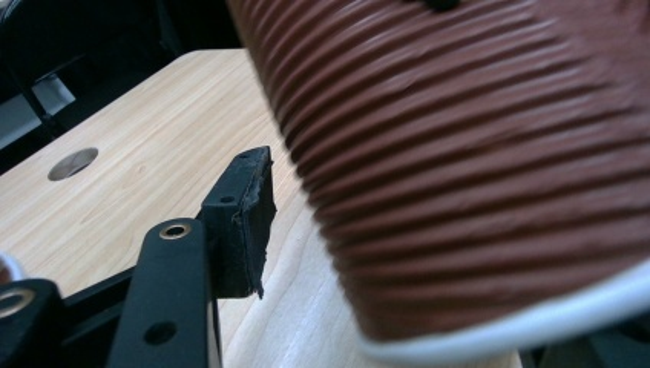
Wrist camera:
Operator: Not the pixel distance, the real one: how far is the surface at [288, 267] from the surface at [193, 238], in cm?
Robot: Around 10.6 cm, point to point.
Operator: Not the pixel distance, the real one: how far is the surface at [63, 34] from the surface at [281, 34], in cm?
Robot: Around 121.1 cm, point to point.
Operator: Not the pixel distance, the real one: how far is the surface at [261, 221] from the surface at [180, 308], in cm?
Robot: Around 4.6 cm, point to point.
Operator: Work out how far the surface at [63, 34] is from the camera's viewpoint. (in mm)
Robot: Roughly 940 mm.
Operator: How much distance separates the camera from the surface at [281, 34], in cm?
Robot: Roughly 6.4 cm.
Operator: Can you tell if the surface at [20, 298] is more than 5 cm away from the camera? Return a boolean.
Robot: true
